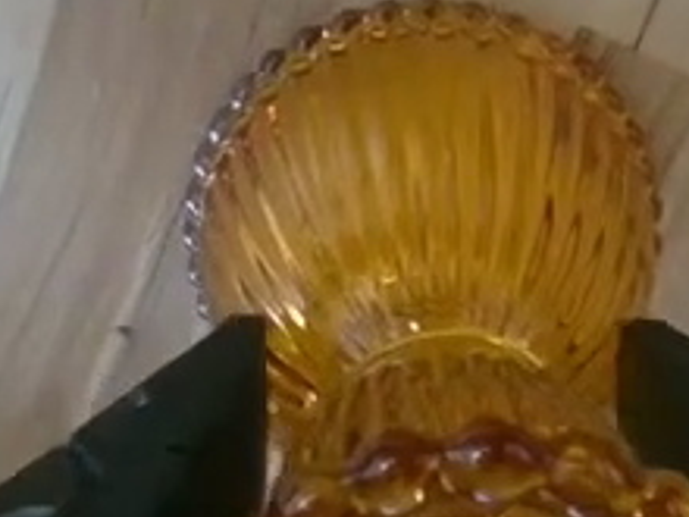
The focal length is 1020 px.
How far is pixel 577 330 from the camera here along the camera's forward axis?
0.370 feet

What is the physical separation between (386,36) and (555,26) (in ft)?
0.084

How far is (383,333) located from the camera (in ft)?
0.339

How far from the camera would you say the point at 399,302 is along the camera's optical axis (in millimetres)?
106

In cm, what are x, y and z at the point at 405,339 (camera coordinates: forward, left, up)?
(10.2, -0.6, -0.8)

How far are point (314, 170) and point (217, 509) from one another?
0.158 feet

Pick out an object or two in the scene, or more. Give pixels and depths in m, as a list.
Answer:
- amber candle stick holder [436,220]: 0.113 m

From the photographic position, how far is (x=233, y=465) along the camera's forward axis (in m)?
0.087

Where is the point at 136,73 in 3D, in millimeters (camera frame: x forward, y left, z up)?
(144, 30, 27)

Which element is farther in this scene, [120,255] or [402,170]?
[120,255]

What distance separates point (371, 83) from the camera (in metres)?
0.125

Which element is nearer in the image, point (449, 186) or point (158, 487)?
point (158, 487)

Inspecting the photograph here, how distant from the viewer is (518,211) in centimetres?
11.6

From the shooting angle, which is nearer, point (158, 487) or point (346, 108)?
point (158, 487)

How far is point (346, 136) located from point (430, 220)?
0.053 feet

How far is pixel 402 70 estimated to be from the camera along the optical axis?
0.414 feet

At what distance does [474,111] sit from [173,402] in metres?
0.057

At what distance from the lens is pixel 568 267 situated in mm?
116
